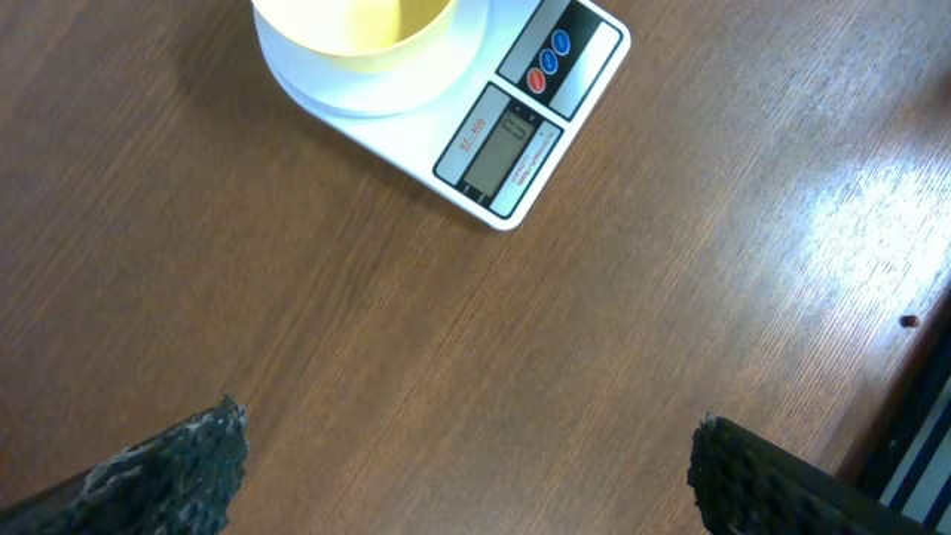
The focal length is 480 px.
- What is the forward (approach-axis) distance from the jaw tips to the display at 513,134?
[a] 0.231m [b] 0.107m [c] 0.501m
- [a] 0.231m
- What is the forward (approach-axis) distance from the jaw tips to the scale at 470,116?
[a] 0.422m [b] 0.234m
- [b] 0.234m
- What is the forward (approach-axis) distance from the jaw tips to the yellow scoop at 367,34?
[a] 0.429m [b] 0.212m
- [b] 0.212m
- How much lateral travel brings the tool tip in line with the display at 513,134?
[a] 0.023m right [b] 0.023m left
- [a] 0.023m right
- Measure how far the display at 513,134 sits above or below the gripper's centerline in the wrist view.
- 0.016m up
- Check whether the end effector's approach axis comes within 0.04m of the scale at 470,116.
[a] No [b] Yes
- [b] Yes
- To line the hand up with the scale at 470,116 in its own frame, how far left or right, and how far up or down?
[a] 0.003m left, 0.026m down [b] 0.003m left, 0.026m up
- [b] 0.003m left, 0.026m up
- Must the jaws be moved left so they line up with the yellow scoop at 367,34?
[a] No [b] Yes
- [b] Yes
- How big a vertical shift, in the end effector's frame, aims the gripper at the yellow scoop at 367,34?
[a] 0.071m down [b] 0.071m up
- [b] 0.071m up
